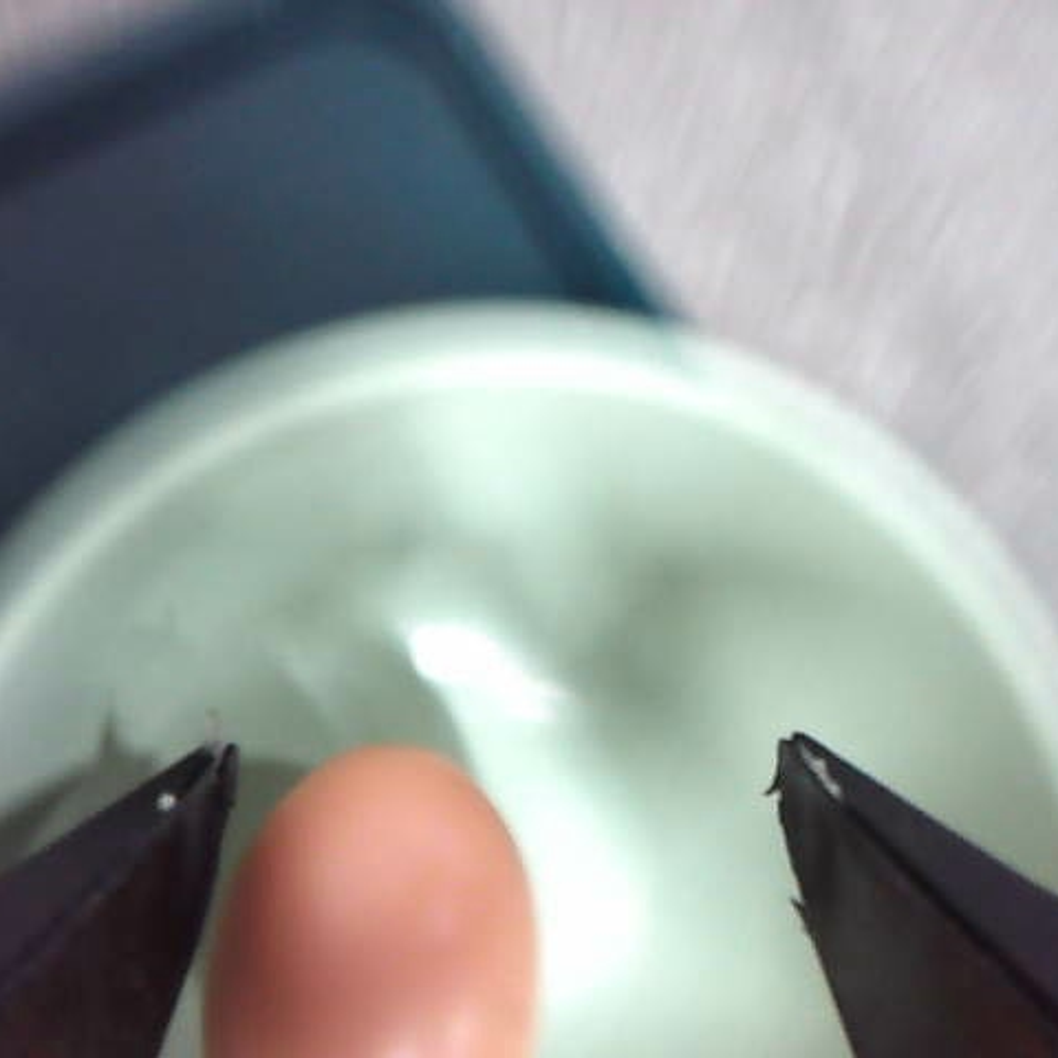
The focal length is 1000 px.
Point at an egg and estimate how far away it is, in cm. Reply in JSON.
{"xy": [378, 931], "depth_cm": 11.0}
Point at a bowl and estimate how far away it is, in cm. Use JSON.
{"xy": [567, 549], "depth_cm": 15.5}
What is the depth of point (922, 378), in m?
0.200
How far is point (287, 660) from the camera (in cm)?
15.1
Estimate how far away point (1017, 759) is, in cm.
13.2
